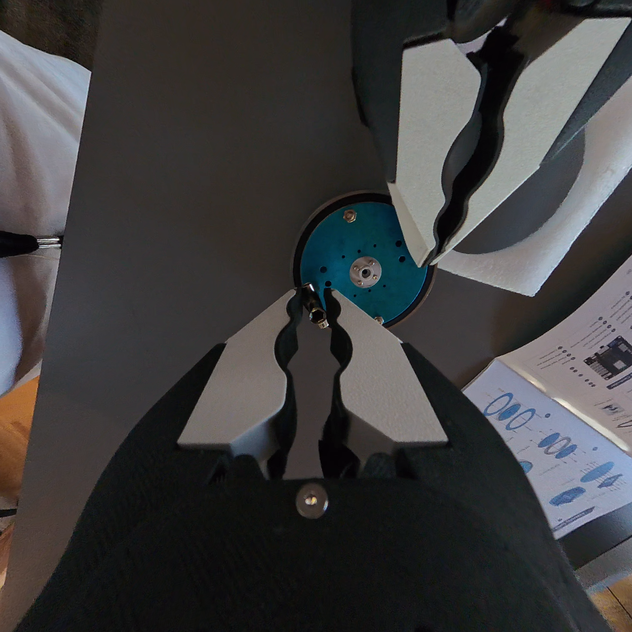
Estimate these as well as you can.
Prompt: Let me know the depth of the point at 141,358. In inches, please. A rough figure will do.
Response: Approx. 9 inches

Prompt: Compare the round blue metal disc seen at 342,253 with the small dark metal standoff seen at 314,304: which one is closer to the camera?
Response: The small dark metal standoff

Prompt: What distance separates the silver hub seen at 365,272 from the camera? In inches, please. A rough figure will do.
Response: Approx. 7 inches

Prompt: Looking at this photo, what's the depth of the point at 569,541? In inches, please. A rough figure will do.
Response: Approx. 14 inches

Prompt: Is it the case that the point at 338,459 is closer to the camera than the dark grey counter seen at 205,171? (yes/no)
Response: No

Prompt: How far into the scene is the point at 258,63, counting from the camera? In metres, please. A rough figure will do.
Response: Approx. 0.15 metres

